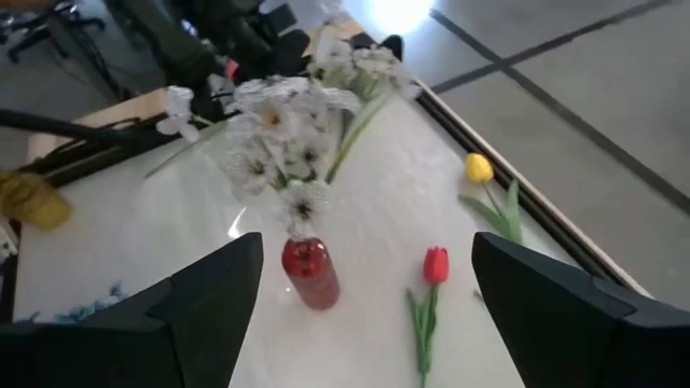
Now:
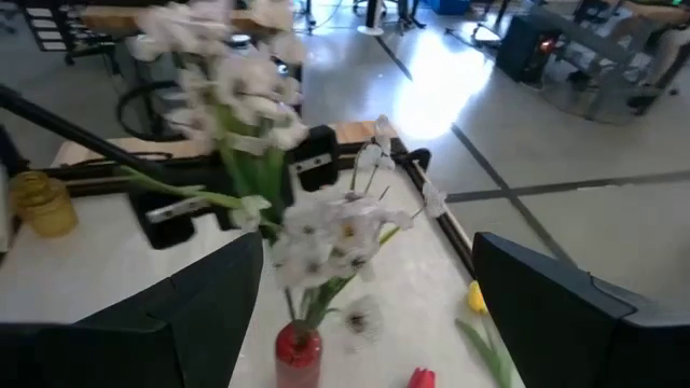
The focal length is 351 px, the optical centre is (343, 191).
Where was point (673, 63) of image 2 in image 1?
out of view
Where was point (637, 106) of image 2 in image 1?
out of view
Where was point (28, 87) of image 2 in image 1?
out of view
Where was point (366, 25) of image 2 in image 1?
out of view
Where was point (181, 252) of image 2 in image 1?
[179, 208]
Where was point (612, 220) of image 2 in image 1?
[614, 62]
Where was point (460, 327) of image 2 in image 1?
[464, 201]
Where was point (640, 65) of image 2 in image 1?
out of view
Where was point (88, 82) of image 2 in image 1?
[42, 74]
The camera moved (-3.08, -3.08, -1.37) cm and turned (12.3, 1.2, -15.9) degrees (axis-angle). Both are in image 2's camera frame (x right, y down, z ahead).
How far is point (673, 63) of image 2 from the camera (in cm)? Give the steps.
In image 1: out of view, so can't triangulate
Depth by eye ≈ 274.9 cm
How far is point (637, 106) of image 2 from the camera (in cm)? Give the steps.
In image 1: out of view, so can't triangulate
Depth by eye ≈ 303.3 cm
